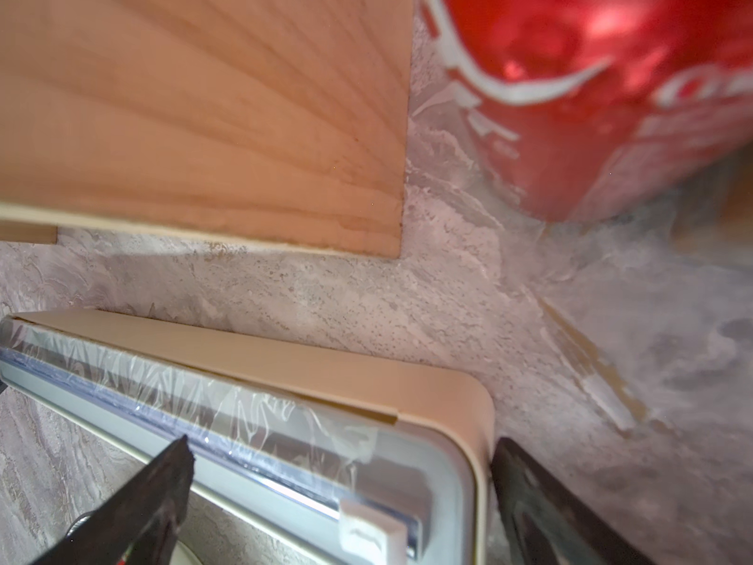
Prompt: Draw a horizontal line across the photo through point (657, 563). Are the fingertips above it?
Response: Yes.

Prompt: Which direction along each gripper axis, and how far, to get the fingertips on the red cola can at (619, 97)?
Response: 3.3 cm right, 8.9 cm up, 2.0 cm back.

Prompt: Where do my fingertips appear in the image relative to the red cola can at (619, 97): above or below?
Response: Below.

